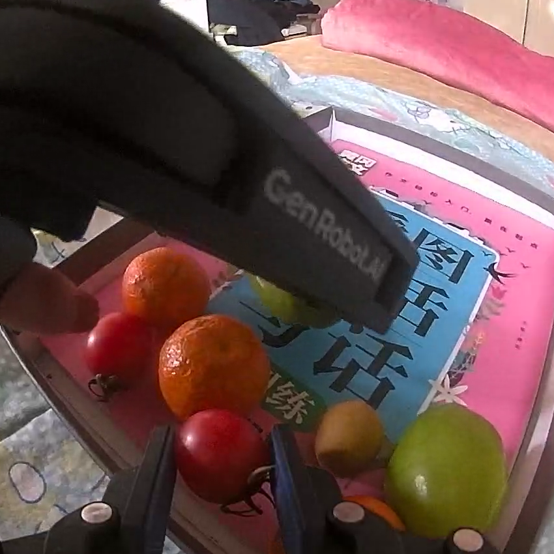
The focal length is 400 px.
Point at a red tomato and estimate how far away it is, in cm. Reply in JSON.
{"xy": [221, 453], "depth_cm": 11.2}
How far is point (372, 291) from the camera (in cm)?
6.7
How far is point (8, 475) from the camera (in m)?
0.15
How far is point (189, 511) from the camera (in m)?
0.14
